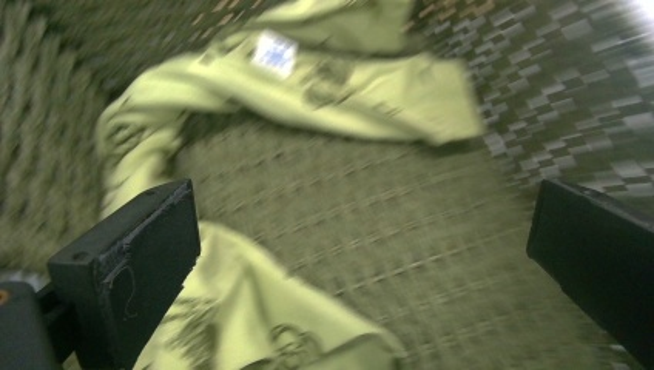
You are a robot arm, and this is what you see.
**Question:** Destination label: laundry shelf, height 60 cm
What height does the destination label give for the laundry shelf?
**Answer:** The label gives a height of 60 cm.

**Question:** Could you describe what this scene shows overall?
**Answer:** A crumpled yellow-green piece of fabric with darker printed markings lies in what looks like a dark woven basket or container. Two black gripper fingers reach in from the left and right edges. The picture is somewhat blurred.

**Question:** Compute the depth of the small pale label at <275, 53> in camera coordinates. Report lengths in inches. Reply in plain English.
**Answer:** About 9.4 in.

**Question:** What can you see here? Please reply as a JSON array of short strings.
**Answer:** ["yellow-green fabric with dark markings", "small white tag with blue markings", "dark woven surface", "two black gripper fingers"]

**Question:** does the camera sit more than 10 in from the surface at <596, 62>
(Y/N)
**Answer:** N

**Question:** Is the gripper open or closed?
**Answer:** The gripper is open, with a wide gap between its fingers.

